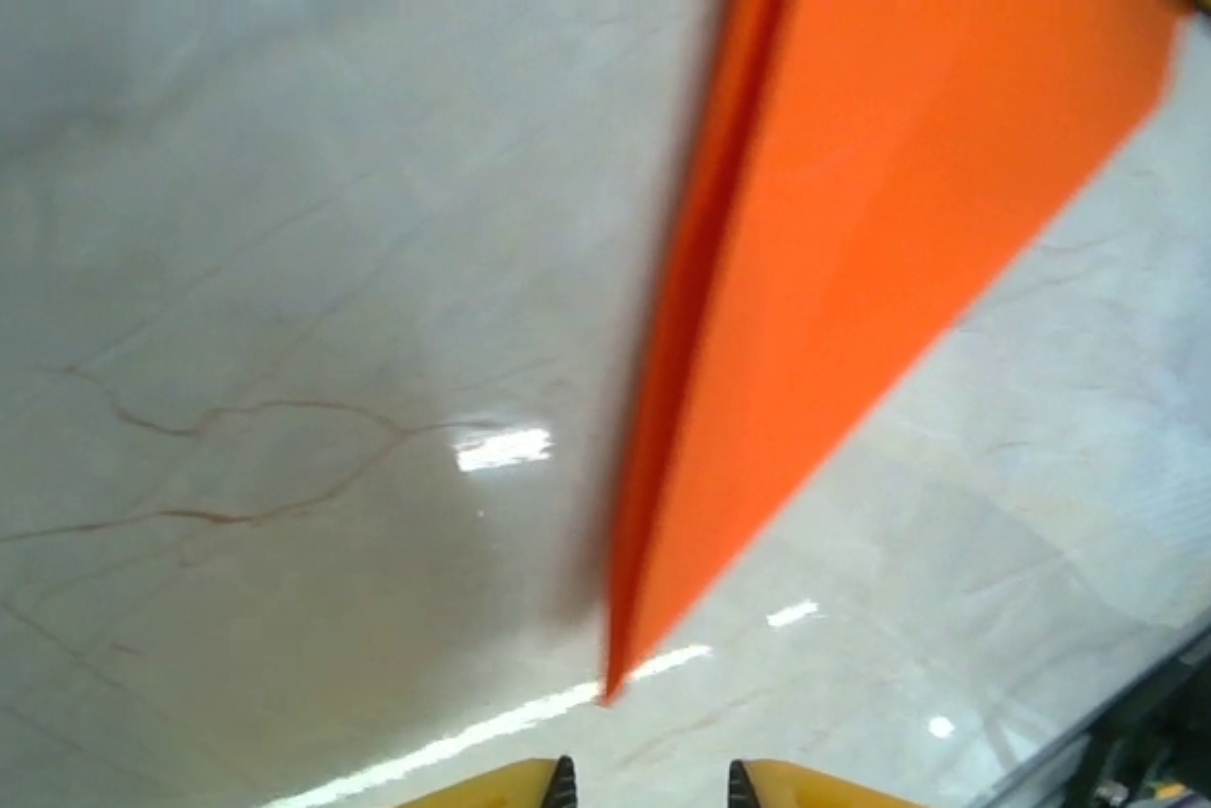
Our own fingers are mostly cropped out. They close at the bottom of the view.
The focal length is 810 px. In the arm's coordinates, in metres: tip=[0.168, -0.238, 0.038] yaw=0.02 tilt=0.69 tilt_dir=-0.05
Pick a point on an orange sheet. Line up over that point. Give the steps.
Orange sheet: pixel (890, 144)
Going straight down, the gripper lands at: (536, 690)
Error right in the image ≈ 0.059 m
Error up in the image ≈ 0.065 m
Image right, in the arm's axes = (cos(yaw), sin(yaw)) = (cos(0.02), sin(0.02)) = (1.000, 0.020)
Image up, in the arm's axes = (-sin(yaw), cos(yaw)) = (-0.020, 1.000)
Move = error right × image right + error up × image up = 0.059 × (1.000, 0.020) + 0.065 × (-0.020, 1.000) = (0.058, 0.066) m
Goal = tip + move = (0.168, -0.238) + (0.058, 0.066) = (0.226, -0.172) m
Length of the move = √(0.058² + 0.066²) = 0.088 m
Lined up before the move (within 0.02 m)? 0.088 ≥ 0.02, so no
